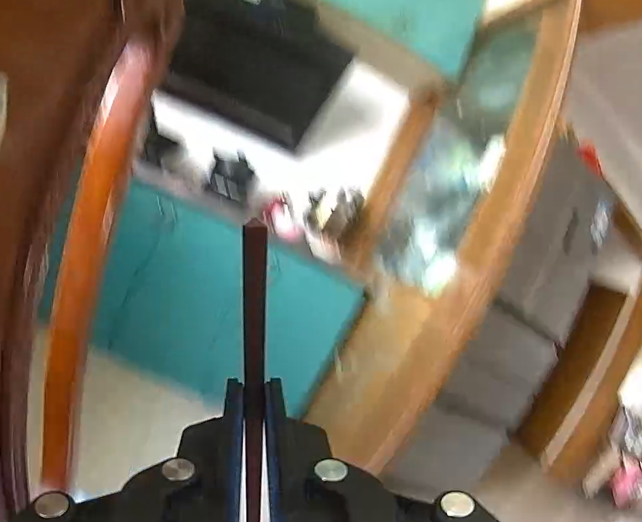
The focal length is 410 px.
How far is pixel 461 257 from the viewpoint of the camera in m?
1.293

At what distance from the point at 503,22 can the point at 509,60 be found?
1.092 feet

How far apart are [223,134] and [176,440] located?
141.7cm

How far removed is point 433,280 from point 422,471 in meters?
1.008

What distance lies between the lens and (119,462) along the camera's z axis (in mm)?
1031

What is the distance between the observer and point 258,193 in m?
2.011

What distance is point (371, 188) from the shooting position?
2.194m

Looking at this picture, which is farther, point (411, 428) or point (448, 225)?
point (448, 225)

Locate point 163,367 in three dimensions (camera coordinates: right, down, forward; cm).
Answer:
(-64.1, 43.9, 154.7)

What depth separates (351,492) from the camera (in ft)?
0.224

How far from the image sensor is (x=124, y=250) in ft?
4.692

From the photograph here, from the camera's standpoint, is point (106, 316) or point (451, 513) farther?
point (106, 316)

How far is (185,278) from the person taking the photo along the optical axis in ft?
4.958

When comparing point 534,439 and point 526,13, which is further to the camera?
point 534,439

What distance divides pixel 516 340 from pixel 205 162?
1708 millimetres

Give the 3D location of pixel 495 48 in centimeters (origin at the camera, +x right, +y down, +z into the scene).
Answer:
(84.9, -98.2, 159.2)

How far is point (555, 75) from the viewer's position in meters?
1.113

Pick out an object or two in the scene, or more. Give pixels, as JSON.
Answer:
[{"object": "dark brown chopstick", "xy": [254, 299]}]
